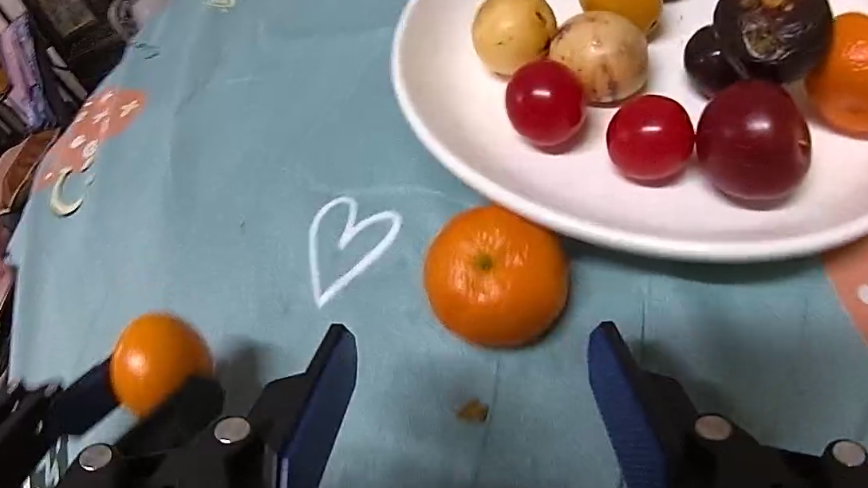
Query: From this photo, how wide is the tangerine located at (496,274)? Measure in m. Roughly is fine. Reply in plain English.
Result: The tangerine located at (496,274) is roughly 0.05 metres across.
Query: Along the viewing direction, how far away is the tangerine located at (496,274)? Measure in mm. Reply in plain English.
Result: In camera coordinates, the tangerine located at (496,274) has a depth of 138 millimetres.
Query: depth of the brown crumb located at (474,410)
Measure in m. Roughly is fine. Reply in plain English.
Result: In this image, the depth of the brown crumb located at (474,410) is roughly 0.15 metres.
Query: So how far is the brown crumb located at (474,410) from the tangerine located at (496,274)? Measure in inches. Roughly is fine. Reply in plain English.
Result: The distance separating the brown crumb located at (474,410) and the tangerine located at (496,274) is roughly 2 inches.
